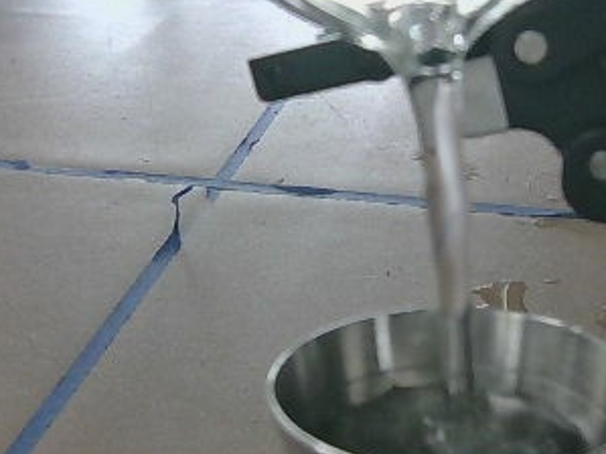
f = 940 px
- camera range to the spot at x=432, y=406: 15.1 cm
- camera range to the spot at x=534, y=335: 14.8 cm
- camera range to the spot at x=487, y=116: 13.3 cm
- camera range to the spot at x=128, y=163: 62.7 cm
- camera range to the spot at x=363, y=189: 58.0 cm
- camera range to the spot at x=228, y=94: 71.9 cm
